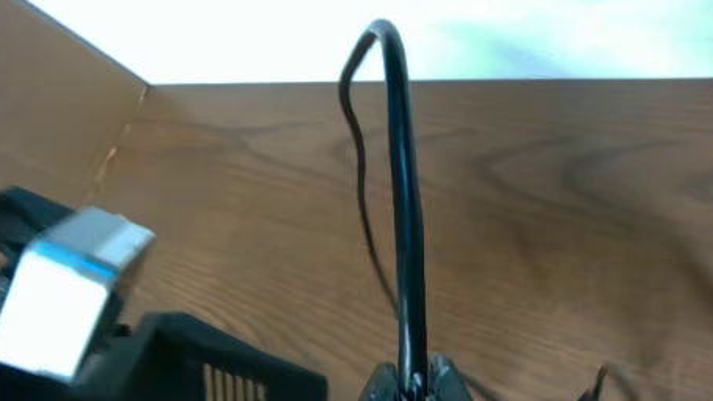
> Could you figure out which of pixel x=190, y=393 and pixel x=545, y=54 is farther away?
pixel x=545, y=54
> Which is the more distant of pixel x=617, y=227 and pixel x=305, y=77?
pixel x=305, y=77
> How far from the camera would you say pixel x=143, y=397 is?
8.4 in
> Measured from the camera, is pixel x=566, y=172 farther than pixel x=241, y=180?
no
